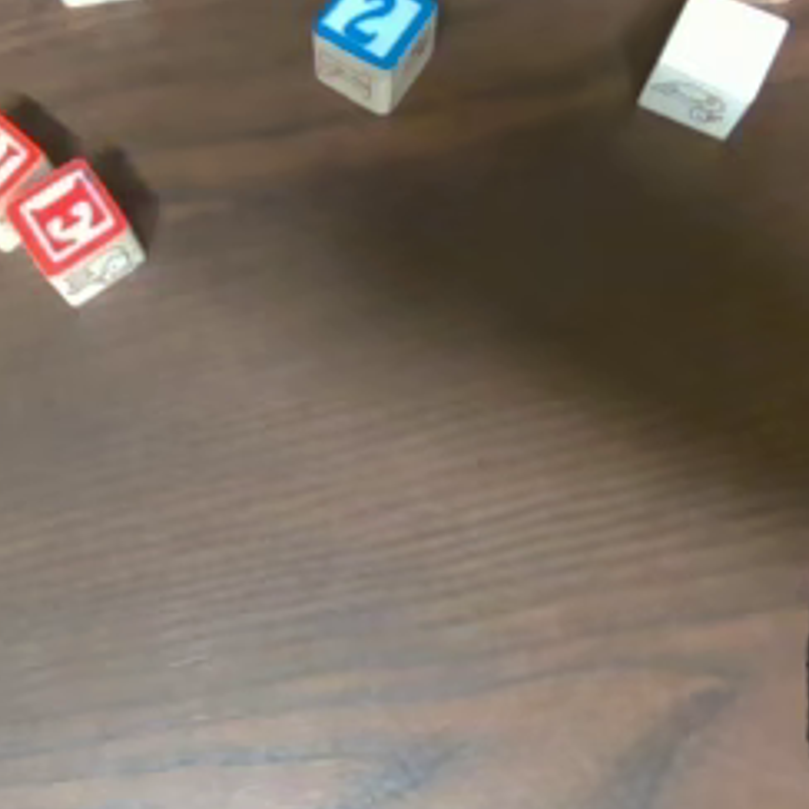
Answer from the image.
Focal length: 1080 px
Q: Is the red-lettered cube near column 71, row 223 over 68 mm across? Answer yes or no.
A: no
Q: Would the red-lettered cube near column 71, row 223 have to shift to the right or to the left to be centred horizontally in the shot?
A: right
